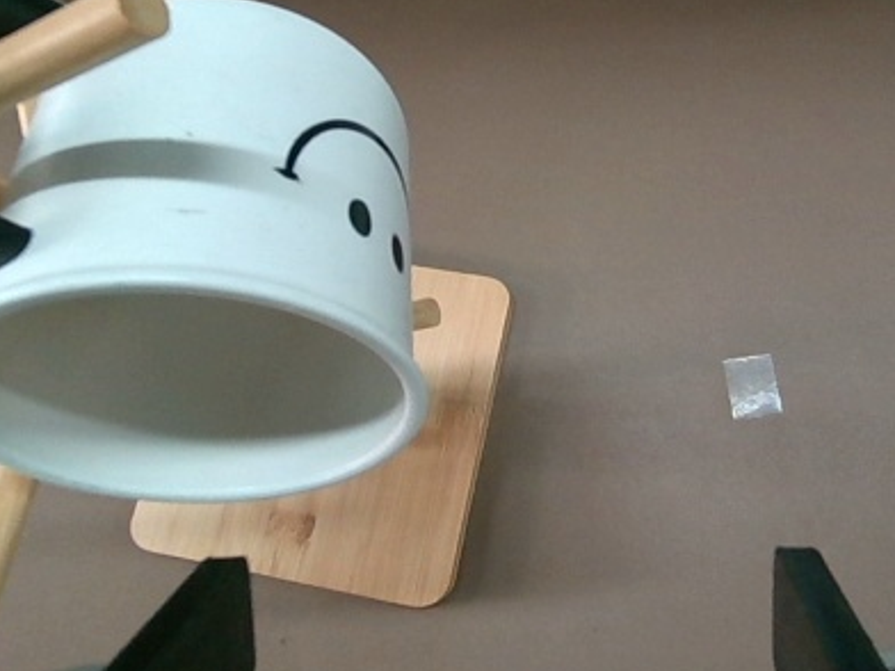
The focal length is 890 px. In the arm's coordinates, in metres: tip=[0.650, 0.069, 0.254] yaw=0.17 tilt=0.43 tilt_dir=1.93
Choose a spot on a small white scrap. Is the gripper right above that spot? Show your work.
Small white scrap: at (752, 375)
Going straight down, the gripper lands at: (605, 553)
Offset right in the image ≈ 0.074 m
Offset up in the image ≈ 0.081 m
Image right, in the arm's axes = (cos(yaw), sin(yaw)) = (cos(0.17), sin(0.17)) = (0.986, 0.169)
Image up, in the arm's axes = (-sin(yaw), cos(yaw)) = (-0.169, 0.986)
Move = offset right × image right + offset up × image up = 0.074 × (0.986, 0.169) + 0.081 × (-0.169, 0.986) = (0.059, 0.092) m
Target = tip + move = (0.650, 0.069) + (0.059, 0.092) = (0.709, 0.161) m
Distance to move = √(0.059² + 0.092²) = 0.109 m
Lined up (within 0.02 m)? 0.109 ≥ 0.02, so no
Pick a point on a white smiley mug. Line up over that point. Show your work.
White smiley mug: at (192, 336)
Going straight down, the gripper lands at: (605, 553)
Offset right in the image ≈ -0.086 m
Offset up in the image ≈ 0.054 m
Image right, in the arm's axes = (cos(yaw), sin(yaw)) = (cos(0.17), sin(0.17)) = (0.986, 0.169)
Image up, in the arm's axes = (-sin(yaw), cos(yaw)) = (-0.169, 0.986)
Move = offset right × image right + offset up × image up = -0.086 × (0.986, 0.169) + 0.054 × (-0.169, 0.986) = (-0.094, 0.039) m
Target = tip + move = (0.650, 0.069) + (-0.094, 0.039) = (0.556, 0.108) m
Distance to move = √((-0.094)² + 0.039²) = 0.102 m
Lined up before moving (within 0.02 m)? 0.102 ≥ 0.02, so no
